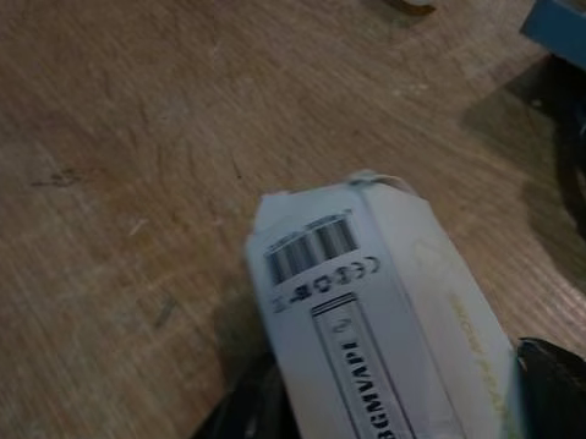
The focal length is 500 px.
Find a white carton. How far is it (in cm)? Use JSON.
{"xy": [393, 349], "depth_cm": 9.2}
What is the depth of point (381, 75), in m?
0.161
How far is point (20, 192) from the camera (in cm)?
13.4
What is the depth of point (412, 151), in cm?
14.7
